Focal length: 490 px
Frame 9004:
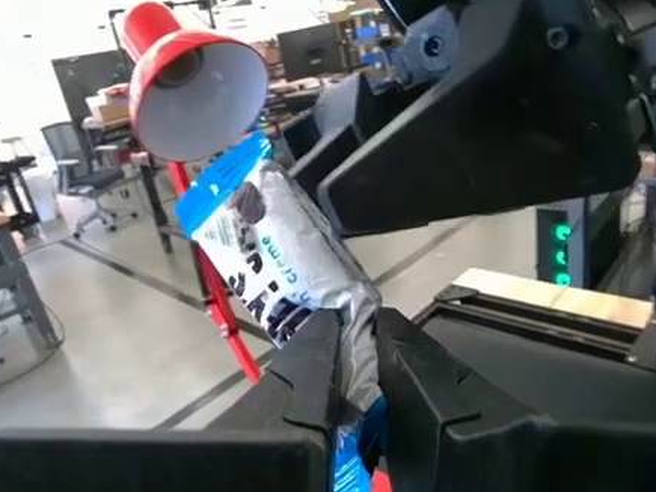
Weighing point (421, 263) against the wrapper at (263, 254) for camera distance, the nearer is the wrapper at (263, 254).
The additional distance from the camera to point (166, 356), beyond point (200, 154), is 221 cm.
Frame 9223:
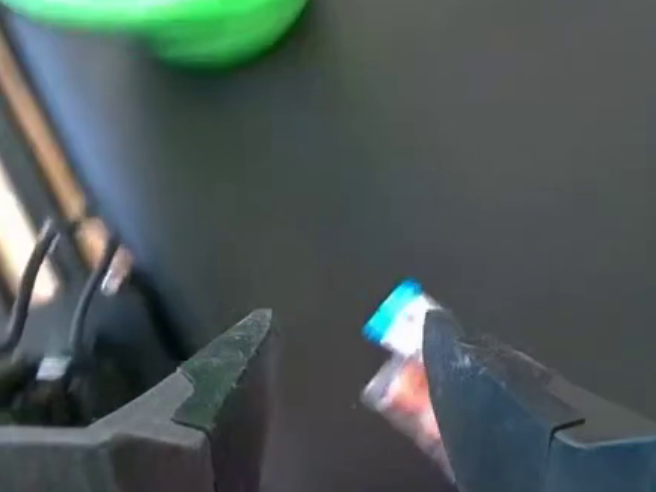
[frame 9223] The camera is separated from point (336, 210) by 29 cm.
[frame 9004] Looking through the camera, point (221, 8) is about 500 cm away.
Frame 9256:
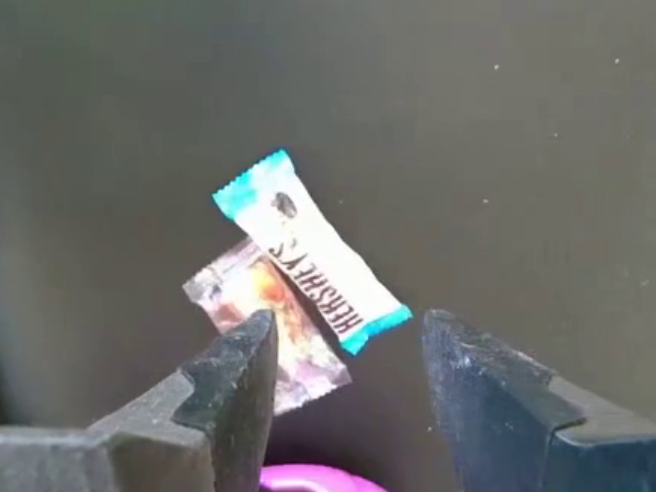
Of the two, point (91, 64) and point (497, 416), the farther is point (91, 64).
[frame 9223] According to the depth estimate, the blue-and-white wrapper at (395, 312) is 29 cm from the camera.
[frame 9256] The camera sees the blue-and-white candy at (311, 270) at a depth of 21 cm.
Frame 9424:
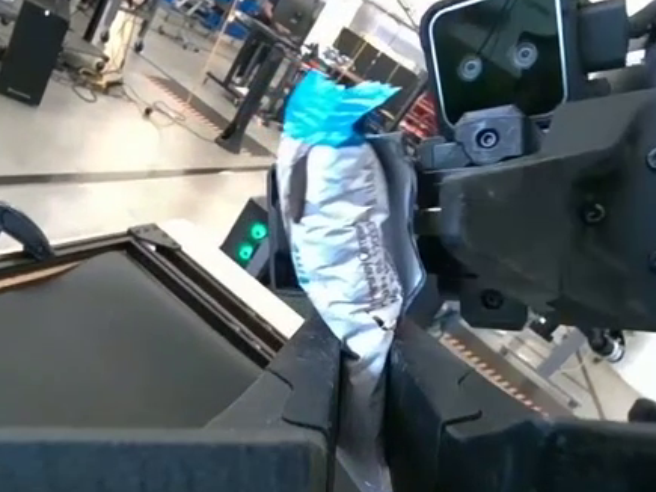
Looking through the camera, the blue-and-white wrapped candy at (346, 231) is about 9 cm away.
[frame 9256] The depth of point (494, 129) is 21 cm.
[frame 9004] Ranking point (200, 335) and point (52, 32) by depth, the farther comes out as point (52, 32).
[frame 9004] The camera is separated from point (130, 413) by 224 cm.
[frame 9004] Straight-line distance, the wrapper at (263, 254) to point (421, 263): 322 cm.
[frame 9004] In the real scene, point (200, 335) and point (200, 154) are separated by 252 cm, point to point.
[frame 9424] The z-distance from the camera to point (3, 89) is 292 cm.
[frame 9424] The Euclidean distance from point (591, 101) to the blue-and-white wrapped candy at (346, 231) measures 9 cm.
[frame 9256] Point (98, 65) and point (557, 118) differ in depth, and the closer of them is point (98, 65).
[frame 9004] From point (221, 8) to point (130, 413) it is 425 cm.
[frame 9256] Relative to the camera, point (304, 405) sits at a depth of 23 cm.
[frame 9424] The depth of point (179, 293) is 67 cm.
